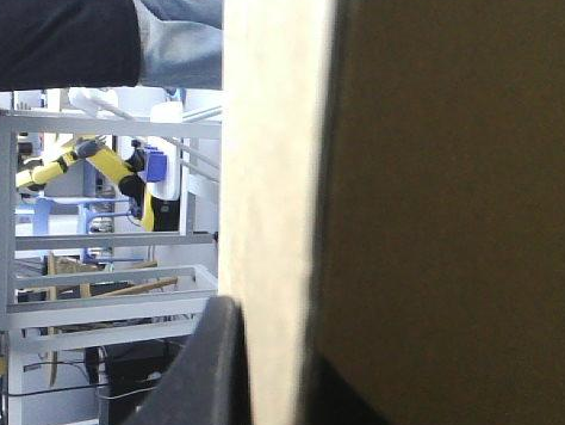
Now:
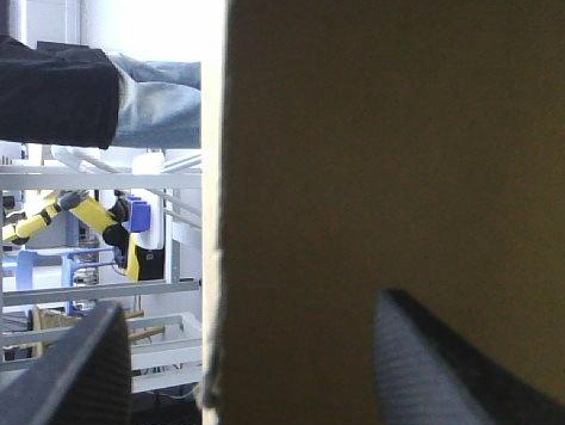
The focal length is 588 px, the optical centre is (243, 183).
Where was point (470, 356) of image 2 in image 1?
on the gripper
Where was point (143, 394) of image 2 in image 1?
[153, 342]
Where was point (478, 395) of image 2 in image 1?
on the gripper
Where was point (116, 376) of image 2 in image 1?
on the gripper
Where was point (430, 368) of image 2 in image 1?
on the gripper
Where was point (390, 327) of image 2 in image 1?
on the gripper
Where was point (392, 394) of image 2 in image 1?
on the gripper
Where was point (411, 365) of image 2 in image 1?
on the gripper
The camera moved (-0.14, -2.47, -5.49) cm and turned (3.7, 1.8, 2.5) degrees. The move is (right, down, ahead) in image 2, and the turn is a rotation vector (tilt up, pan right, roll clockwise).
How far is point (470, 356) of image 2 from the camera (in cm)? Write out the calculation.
Match in image 1: it moves with the camera, so can't triangulate
Depth by eye ≈ 8.9 cm
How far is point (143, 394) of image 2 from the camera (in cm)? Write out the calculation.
Match in image 1: (153, 342)
Lens distortion: small
Without the rotation = (153, 342) rotated by (-3.7, -1.8, -2.5) degrees = (140, 389)
Shift in y = 389 - 394 = -5 px, too small to triangulate
Depth by eye ≈ 189.1 cm
